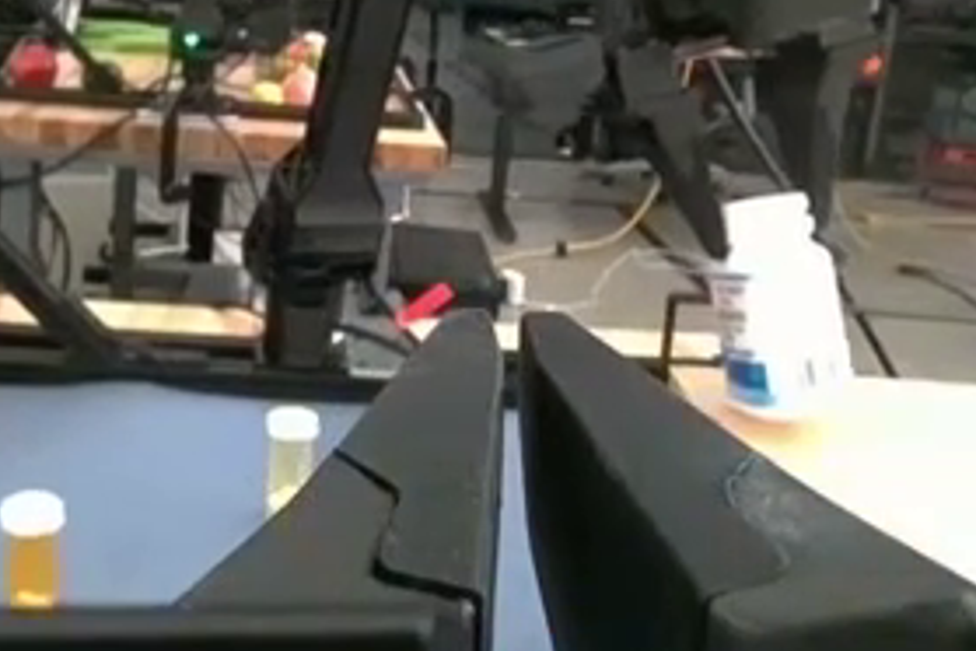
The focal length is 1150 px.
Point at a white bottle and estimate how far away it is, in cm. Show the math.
Position in the image: (785, 337)
Edges: (763, 196), (794, 418)
Size in pixels = √((794 - 763)² + (418 - 196)²) = 224 px
Actual size ≈ 8.5 cm
Distance from the camera = focal length · actual size / size in pixels = 1150 · 8.5 / 224 = 43.6 cm
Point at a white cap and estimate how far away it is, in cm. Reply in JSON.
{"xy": [29, 516], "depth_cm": 49.9}
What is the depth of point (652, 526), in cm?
6.6
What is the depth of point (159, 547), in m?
0.584
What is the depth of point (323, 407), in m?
0.778
